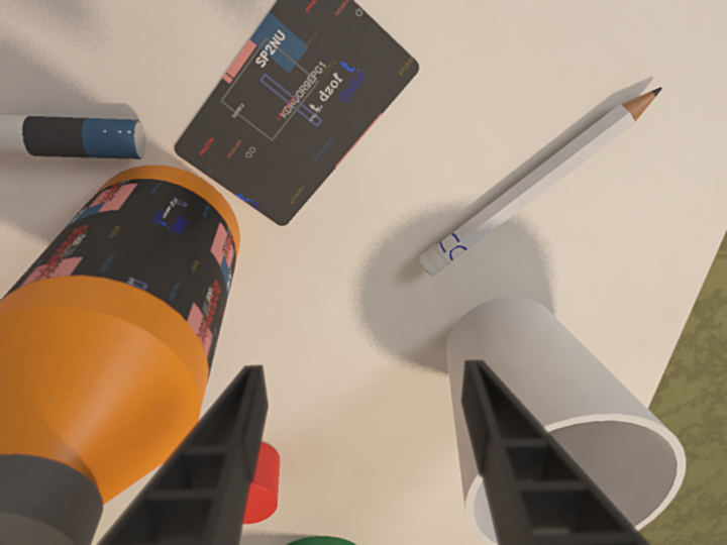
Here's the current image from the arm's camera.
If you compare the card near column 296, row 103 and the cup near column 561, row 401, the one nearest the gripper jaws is the cup.
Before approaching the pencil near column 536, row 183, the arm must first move 7.2 cm right and 0.5 cm up.
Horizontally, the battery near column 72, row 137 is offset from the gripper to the left.
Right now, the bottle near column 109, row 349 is 6.1 cm from the gripper tips.
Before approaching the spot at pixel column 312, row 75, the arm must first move 1.7 cm left and 4.6 cm up.
